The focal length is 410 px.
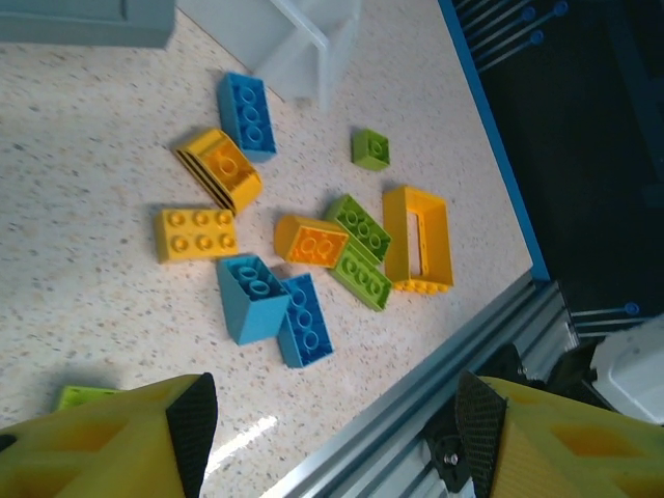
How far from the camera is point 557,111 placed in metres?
0.597

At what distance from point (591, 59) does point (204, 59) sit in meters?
0.530

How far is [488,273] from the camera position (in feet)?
1.712

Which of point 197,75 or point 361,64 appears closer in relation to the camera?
point 197,75

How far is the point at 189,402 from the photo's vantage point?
78 millimetres

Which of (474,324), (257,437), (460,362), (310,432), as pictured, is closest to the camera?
(257,437)

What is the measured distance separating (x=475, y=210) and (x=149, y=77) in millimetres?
416

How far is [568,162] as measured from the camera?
605 millimetres

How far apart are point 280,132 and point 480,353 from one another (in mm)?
339

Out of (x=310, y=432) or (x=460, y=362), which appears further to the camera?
(x=460, y=362)

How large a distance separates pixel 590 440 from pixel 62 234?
258mm

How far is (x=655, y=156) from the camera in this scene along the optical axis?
533 mm

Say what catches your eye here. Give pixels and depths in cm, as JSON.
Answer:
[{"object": "orange brick", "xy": [311, 242], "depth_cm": 31.2}]

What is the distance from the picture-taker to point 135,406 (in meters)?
0.073

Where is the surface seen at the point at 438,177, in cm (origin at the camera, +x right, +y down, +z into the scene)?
(13.1, -8.6, 49.5)

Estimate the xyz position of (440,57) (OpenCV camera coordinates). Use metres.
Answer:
(0.155, -0.272, 0.573)

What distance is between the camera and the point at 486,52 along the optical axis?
646mm

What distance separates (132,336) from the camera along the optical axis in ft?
0.787
